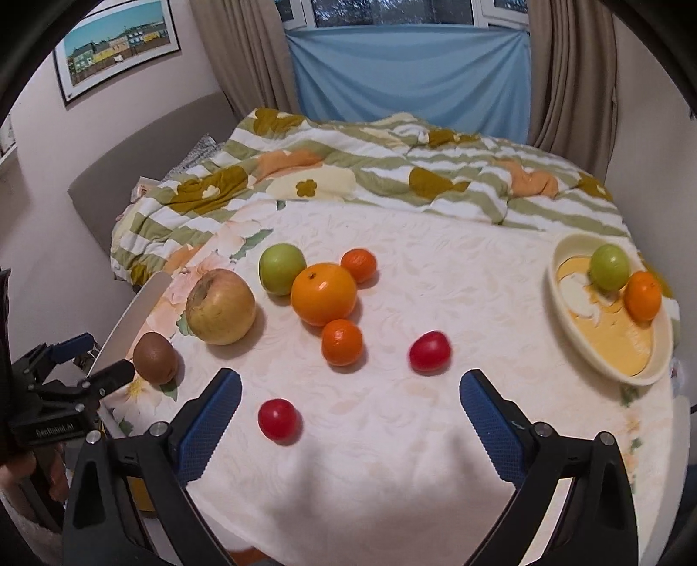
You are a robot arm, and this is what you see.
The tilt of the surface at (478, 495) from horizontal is 0 degrees.
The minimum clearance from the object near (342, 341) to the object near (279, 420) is 4.5 centimeters.
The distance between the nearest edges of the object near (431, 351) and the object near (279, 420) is 9.4 centimeters.
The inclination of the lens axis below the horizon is 48 degrees.
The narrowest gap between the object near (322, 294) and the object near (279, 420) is 6.7 centimeters.
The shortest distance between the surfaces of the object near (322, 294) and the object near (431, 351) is 5.8 centimeters.
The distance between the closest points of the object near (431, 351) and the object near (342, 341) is 3.7 centimeters.
